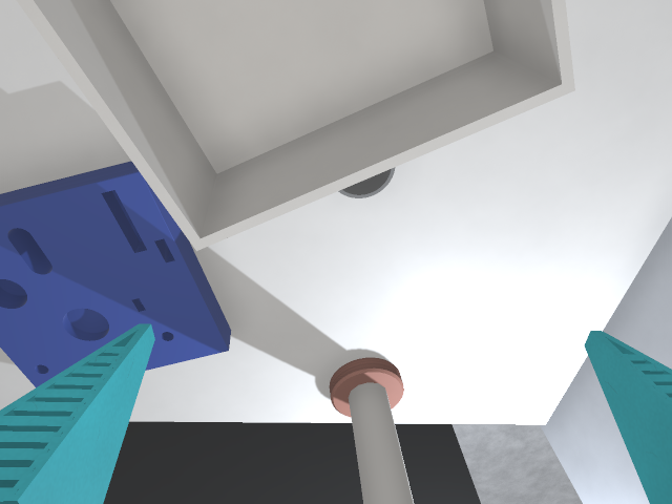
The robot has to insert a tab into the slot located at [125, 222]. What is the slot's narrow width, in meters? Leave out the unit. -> 0.012
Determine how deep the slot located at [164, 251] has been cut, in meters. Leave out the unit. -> 0.017
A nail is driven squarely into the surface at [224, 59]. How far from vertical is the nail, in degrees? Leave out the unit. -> 0
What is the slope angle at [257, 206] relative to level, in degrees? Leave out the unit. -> 90
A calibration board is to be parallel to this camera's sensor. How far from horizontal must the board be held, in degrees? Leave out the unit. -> 34
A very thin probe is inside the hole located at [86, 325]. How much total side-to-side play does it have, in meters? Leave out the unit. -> 0.041
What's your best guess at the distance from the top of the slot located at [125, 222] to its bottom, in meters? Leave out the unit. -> 0.018
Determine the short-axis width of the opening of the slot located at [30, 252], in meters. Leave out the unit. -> 0.019
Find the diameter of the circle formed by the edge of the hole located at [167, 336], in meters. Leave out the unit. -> 0.012
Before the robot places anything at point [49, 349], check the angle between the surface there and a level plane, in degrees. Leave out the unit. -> 0
